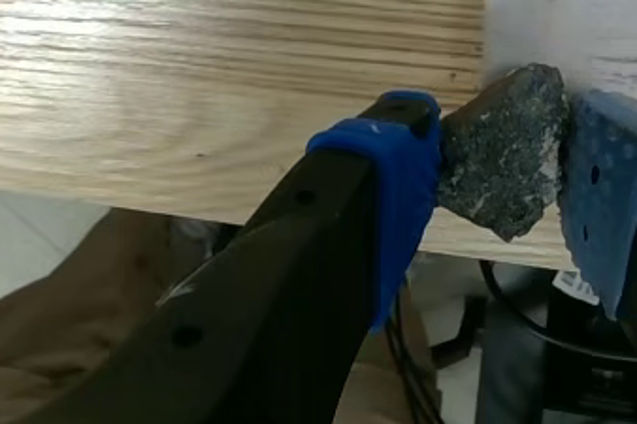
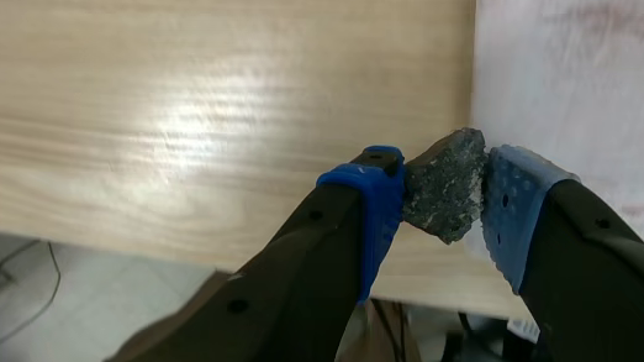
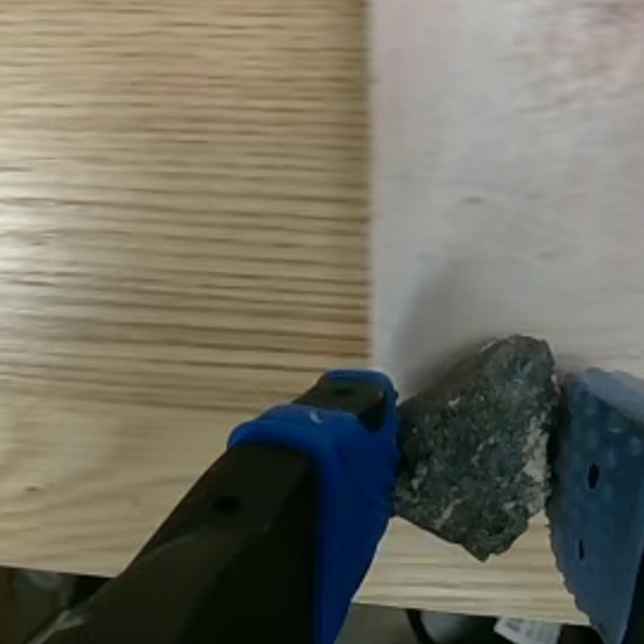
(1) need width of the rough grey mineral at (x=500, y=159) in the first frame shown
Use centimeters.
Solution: 2.2 cm
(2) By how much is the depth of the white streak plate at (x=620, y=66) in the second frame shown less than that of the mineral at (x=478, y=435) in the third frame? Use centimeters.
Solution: 3.4 cm
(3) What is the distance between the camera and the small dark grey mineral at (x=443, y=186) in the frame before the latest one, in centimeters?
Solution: 14.1 cm
